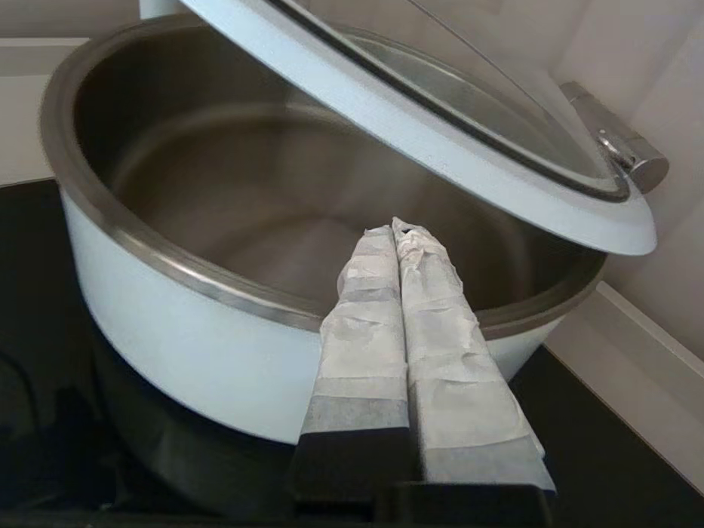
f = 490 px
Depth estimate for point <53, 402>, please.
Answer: 0.256 metres
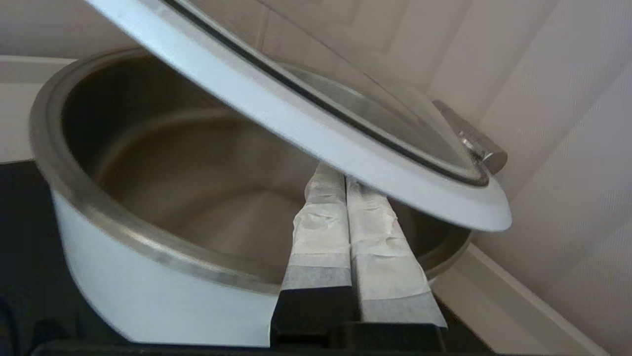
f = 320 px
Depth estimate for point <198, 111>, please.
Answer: 0.325 metres
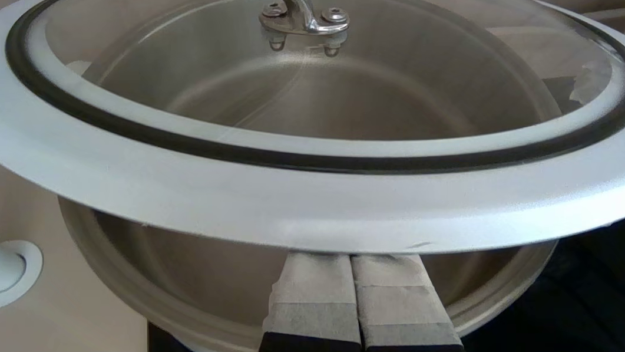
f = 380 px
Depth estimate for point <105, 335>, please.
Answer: 0.281 metres
